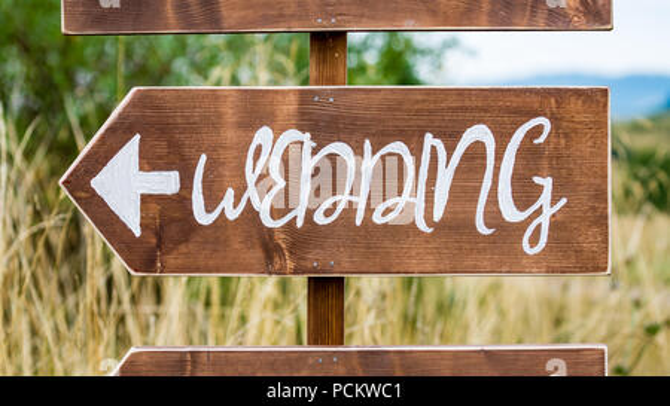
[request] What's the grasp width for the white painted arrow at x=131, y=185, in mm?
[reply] 94 millimetres
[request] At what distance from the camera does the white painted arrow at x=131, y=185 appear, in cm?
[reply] 110.1 centimetres
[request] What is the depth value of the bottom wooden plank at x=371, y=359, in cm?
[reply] 109.6 centimetres
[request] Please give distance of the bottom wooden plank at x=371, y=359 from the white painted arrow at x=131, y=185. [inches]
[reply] 12.5 inches
